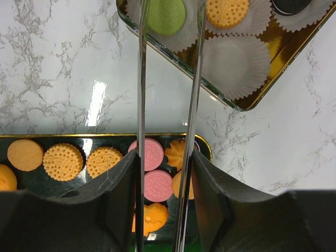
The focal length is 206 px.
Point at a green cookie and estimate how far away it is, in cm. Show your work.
Pixel: (167, 15)
Edge pixels: (147, 18), (185, 18)
Apparent span = 185 - 147 = 38 px
Physical span ≈ 4.2 cm
Depth = focal length · physical span / apparent span = 206 · 4.2 / 38 = 22.8 cm
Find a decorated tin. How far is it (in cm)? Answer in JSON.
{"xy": [276, 50], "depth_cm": 21.9}
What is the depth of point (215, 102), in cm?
25.9
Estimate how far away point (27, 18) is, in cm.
23.5
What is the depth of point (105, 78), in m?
0.250
